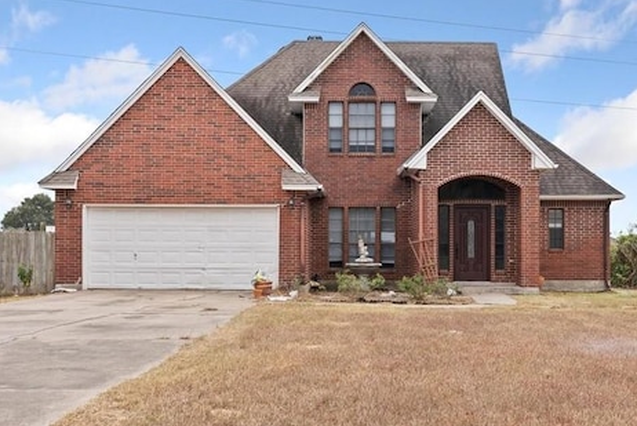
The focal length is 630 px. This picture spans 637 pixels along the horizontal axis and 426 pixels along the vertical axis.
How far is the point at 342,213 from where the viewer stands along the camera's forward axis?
1905cm

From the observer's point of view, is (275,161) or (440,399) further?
(275,161)

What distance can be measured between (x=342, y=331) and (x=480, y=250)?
32.5 ft

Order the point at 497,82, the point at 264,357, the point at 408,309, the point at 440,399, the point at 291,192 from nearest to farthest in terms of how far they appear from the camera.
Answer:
the point at 440,399 < the point at 264,357 < the point at 408,309 < the point at 291,192 < the point at 497,82

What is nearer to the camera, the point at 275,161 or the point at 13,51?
the point at 275,161

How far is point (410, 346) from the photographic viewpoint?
27.0 ft

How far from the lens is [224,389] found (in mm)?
5913

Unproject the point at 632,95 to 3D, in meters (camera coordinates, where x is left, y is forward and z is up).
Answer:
(-13.11, 26.10, 4.90)

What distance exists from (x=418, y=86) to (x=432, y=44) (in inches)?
203

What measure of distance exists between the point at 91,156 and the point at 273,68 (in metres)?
7.78

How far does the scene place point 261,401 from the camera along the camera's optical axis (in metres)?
5.45

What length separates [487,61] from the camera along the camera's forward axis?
2250 centimetres

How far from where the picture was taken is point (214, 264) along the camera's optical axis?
17.5m

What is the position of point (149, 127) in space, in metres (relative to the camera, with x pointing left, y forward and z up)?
(4.54, 17.46, 2.29)

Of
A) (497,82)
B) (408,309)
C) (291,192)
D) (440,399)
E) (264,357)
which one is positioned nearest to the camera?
(440,399)

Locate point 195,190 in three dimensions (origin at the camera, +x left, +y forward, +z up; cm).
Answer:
(331, 1732, 59)

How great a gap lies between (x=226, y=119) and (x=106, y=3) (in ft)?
28.3

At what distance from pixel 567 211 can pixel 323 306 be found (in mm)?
9969

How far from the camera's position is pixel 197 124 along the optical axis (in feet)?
56.9

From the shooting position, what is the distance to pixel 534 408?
518cm

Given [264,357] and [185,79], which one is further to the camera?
[185,79]

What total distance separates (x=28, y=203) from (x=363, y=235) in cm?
6337

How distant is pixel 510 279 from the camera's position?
59.4ft
